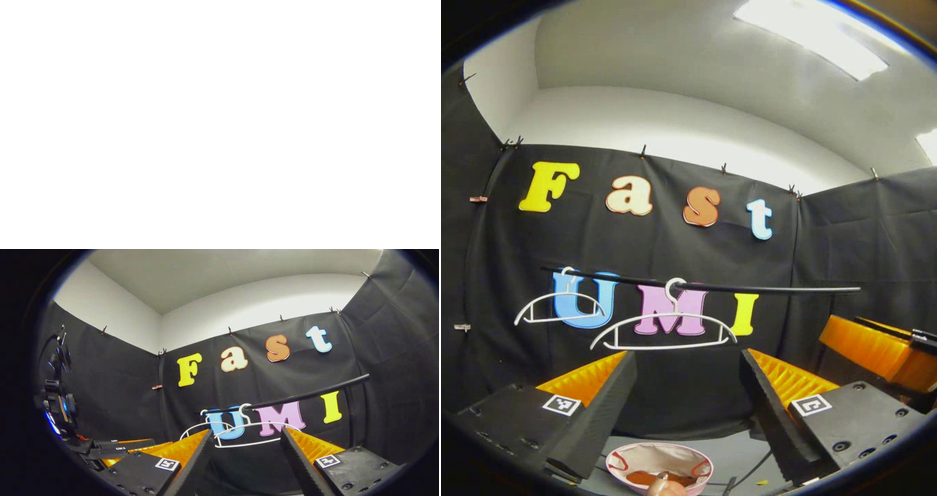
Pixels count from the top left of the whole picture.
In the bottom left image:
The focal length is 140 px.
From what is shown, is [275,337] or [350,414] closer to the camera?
[350,414]

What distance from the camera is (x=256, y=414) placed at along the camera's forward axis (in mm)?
1010

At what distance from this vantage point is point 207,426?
3.590ft

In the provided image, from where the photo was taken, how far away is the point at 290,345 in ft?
3.474

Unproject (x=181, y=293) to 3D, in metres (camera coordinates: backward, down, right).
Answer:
(-2.013, -1.532, -0.737)

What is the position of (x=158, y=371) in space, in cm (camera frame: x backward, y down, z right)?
(-127.5, -0.2, -59.7)

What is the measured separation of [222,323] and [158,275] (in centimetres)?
150.1

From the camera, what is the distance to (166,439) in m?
1.062

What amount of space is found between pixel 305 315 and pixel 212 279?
1640mm

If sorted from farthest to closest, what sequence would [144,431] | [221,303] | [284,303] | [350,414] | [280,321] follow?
1. [221,303]
2. [284,303]
3. [280,321]
4. [144,431]
5. [350,414]

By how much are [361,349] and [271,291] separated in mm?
1612

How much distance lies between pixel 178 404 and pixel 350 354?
1649 mm

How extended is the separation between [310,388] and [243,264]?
2165 millimetres

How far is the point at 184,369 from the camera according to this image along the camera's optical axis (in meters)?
1.246

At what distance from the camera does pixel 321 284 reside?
1409mm

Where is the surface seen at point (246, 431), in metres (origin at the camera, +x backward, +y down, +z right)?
(-0.999, 0.529, 0.189)

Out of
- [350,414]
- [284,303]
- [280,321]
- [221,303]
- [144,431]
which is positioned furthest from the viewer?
[221,303]

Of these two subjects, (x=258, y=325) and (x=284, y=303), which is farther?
(x=284, y=303)

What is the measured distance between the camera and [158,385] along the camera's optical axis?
121.0cm

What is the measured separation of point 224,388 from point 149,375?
70.5 cm

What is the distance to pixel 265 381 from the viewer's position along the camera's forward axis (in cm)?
105.7

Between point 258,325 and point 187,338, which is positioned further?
point 187,338

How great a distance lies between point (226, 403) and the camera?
1103mm
